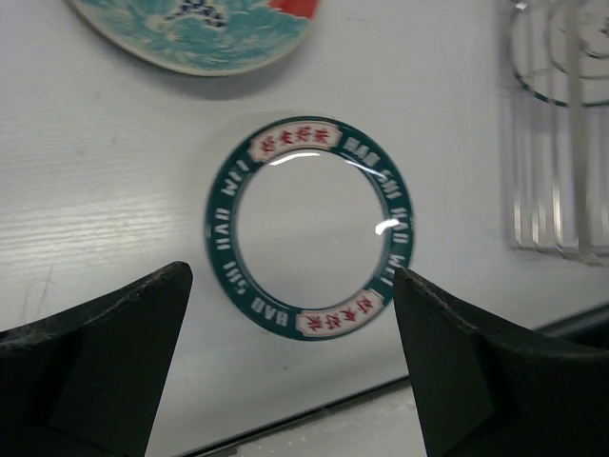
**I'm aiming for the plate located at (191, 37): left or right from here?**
left

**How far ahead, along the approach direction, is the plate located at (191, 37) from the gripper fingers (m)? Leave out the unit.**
0.224

